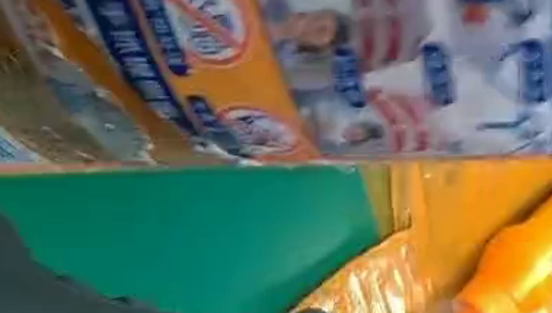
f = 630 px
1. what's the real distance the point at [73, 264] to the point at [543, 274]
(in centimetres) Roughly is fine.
33
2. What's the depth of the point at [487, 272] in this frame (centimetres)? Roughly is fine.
46
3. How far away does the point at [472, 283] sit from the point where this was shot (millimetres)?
473
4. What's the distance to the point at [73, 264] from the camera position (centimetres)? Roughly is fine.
32
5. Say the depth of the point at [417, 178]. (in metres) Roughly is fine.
0.40
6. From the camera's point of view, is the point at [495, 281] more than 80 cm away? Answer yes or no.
no
